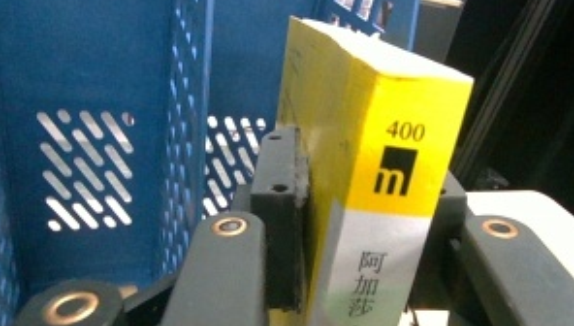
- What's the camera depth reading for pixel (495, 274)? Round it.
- 6 centimetres
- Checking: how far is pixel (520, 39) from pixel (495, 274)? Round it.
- 157 centimetres
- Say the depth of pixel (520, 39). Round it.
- 137 centimetres
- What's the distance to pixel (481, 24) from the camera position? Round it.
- 152 centimetres
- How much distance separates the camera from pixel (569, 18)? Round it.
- 128 centimetres
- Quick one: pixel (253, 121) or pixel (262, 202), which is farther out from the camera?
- Pixel (253, 121)
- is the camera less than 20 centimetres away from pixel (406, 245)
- Yes
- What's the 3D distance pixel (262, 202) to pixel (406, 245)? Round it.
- 3 centimetres
